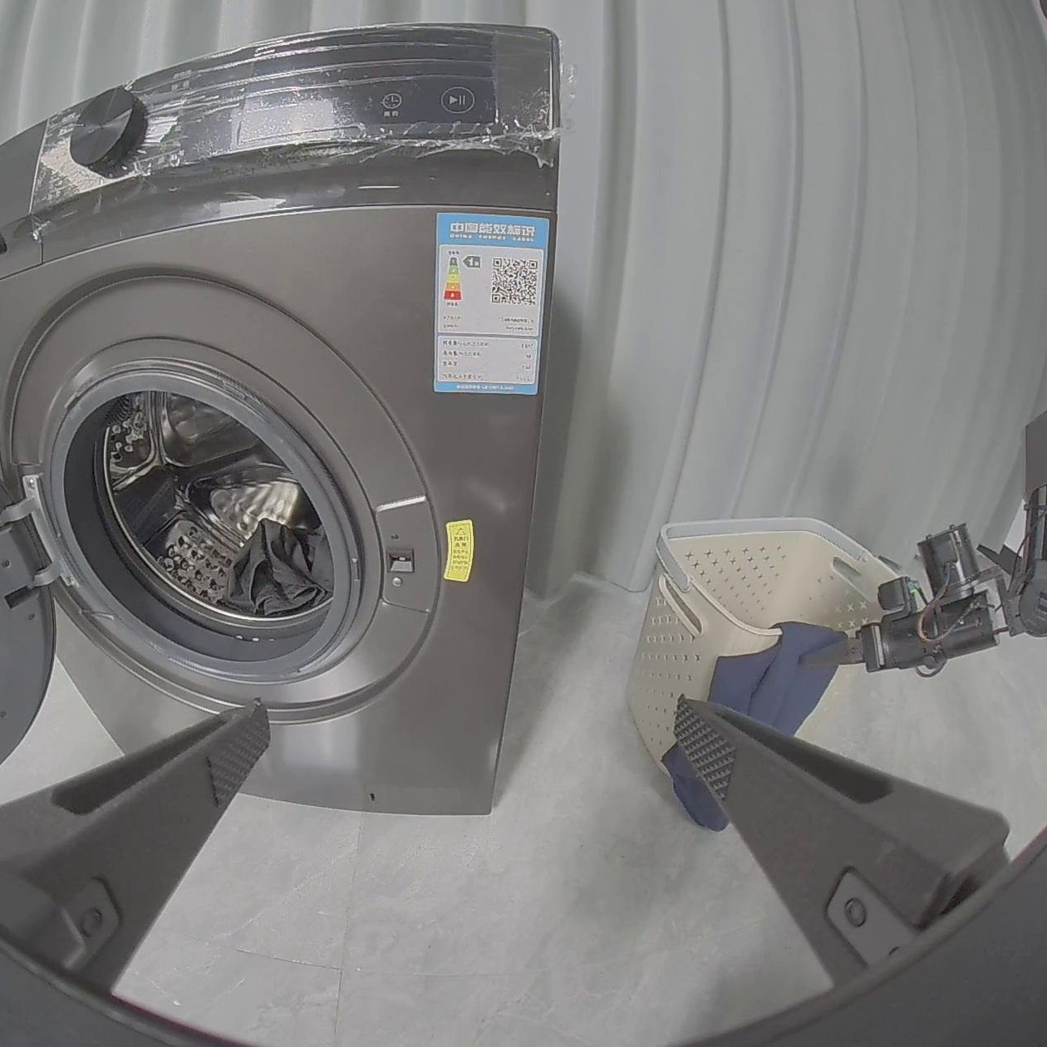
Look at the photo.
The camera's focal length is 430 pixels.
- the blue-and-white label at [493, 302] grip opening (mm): 66
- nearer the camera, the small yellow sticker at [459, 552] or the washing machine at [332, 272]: washing machine
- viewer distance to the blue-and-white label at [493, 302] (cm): 25
